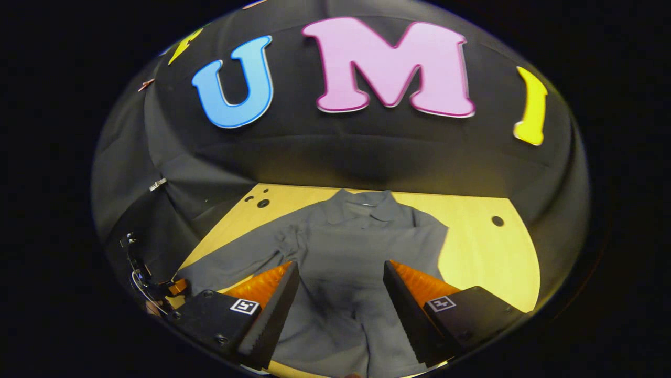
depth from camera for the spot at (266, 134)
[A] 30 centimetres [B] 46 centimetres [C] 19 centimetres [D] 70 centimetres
[B]
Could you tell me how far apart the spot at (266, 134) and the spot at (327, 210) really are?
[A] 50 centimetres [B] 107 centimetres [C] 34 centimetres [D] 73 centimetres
[C]
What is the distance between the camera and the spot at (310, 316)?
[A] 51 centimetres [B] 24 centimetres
[B]
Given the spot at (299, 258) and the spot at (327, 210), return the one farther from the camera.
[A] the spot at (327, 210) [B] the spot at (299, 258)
[A]
